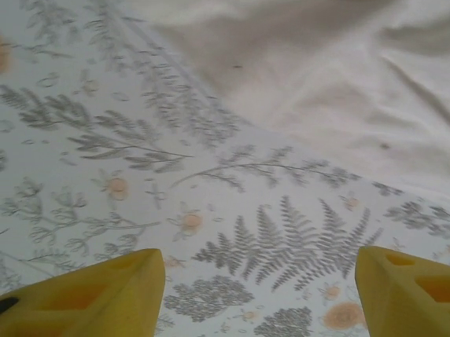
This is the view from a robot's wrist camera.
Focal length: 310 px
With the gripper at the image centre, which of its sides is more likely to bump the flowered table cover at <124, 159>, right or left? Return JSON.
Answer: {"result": "left"}
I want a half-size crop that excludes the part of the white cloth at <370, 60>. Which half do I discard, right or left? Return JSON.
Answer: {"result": "right"}
